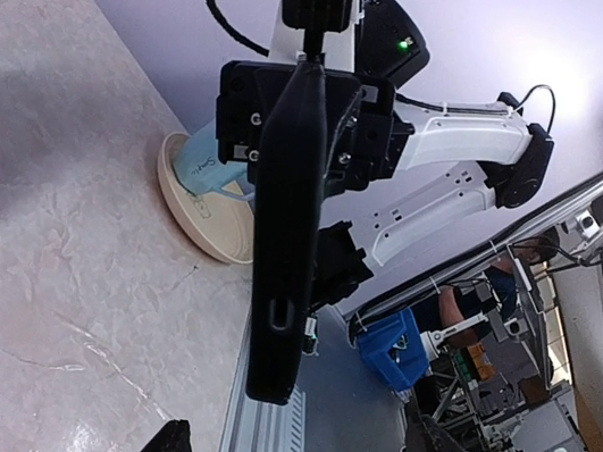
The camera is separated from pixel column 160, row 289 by 14.3 inches.
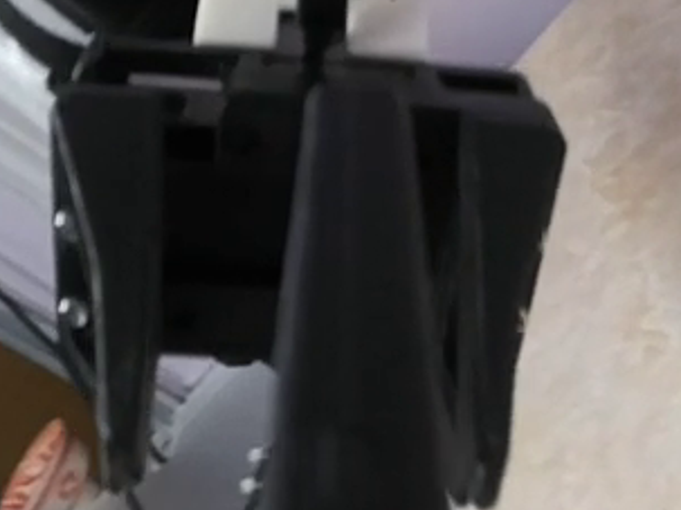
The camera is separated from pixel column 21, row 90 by 15.1 inches.
